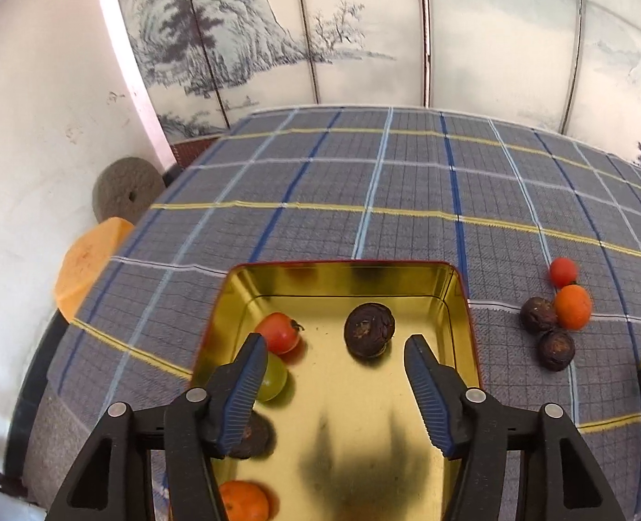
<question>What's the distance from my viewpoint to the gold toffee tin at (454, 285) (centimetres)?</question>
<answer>19.6 centimetres</answer>
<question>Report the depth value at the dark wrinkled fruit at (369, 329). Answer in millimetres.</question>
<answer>198 millimetres</answer>
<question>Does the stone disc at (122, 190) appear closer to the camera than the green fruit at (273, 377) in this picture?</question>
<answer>no</answer>
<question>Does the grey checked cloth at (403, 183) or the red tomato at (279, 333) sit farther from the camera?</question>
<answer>the grey checked cloth</answer>
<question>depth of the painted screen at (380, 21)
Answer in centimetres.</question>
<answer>67.0 centimetres</answer>
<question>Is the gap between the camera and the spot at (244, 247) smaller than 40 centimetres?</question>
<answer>yes</answer>
